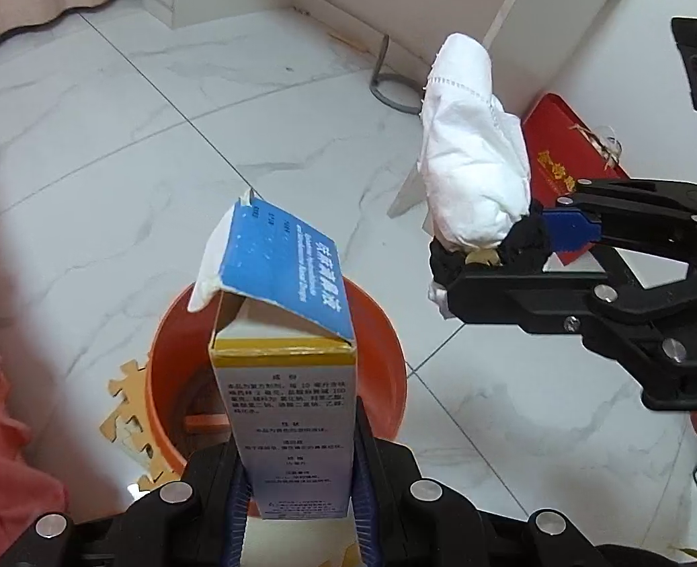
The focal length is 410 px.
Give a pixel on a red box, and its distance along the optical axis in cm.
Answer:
(564,170), 95.6 cm

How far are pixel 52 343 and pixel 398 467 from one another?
2.353ft

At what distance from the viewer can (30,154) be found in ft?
2.473

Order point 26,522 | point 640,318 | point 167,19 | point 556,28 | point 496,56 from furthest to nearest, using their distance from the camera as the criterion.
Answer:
point 167,19
point 556,28
point 496,56
point 26,522
point 640,318

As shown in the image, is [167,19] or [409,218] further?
[167,19]

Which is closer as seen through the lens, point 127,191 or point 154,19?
point 127,191

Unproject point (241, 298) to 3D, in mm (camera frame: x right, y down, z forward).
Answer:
(-18, 2, 70)

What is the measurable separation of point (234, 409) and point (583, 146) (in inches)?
43.14

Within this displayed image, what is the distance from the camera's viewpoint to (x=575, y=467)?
0.762 meters

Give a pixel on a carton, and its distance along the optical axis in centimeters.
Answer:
[284, 394], 7.1 centimeters

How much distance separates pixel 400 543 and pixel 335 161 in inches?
38.52

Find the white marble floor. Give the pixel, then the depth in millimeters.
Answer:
(166, 139), 878 millimeters

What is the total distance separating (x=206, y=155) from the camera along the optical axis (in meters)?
0.882

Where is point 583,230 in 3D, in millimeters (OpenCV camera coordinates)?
(94, -23, 145)

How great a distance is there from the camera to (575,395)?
0.852 m

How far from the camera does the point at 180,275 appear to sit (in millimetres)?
717

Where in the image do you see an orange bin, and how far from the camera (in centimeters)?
(378, 365), 40.1 centimeters

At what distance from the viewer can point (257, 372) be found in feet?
0.220

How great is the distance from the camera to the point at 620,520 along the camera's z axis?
0.735 metres

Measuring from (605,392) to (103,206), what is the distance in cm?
125.6

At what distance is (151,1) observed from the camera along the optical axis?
113.4 cm
